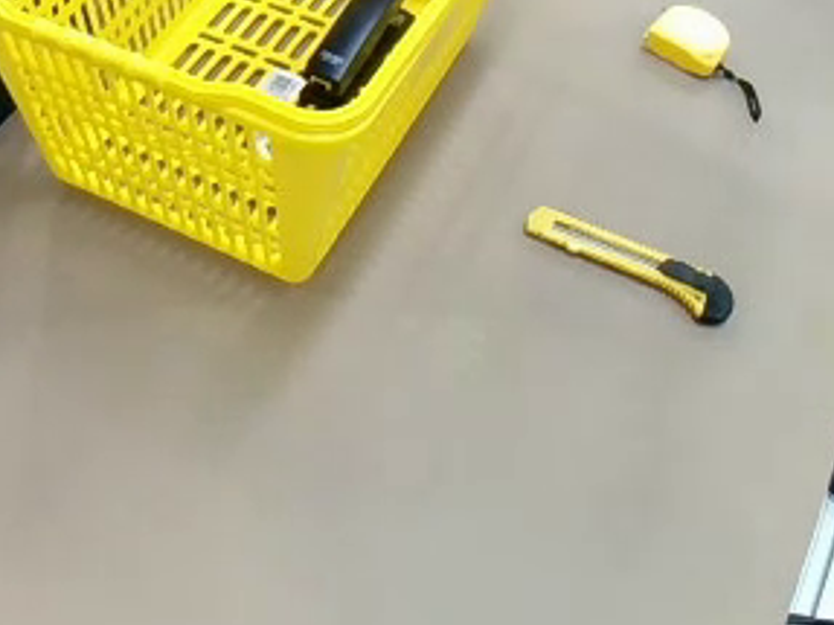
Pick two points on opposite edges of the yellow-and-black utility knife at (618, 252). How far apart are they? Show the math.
Physical size: about 14.4 cm
Opposite edges: (535, 210), (732, 310)
Size in the image = sqrt((732 - 535)^2 + (310 - 210)^2) = 221 px
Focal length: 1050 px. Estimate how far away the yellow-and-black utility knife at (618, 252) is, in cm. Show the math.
Distance from the camera = focal length * physical size / size in the image = 1050 * 14.4 / 221 = 68.4 cm
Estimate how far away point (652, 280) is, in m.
0.656
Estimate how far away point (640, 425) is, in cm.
61.1
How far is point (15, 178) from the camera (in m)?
0.669
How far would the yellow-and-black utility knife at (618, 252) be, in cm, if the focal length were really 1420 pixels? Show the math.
Distance from the camera = focal length * physical size / size in the image = 1420 * 14.4 / 221 = 92.5 cm
